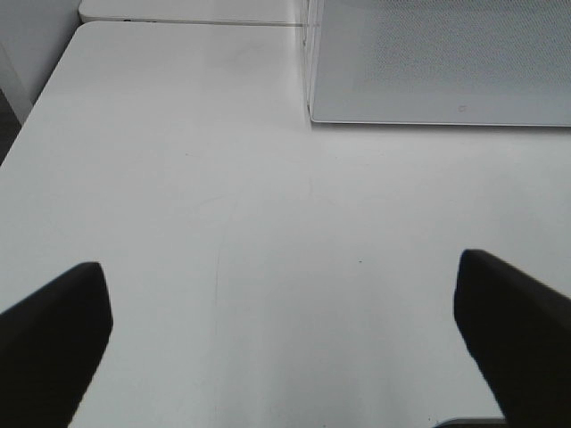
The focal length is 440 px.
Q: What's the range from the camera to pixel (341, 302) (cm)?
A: 38.9 cm
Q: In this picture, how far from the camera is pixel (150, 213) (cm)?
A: 44.9 cm
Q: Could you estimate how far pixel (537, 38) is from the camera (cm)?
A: 45.0 cm
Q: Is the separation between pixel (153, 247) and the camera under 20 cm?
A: no
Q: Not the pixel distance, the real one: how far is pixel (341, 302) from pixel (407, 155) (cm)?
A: 20.9 cm
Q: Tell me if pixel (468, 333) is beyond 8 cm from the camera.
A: yes
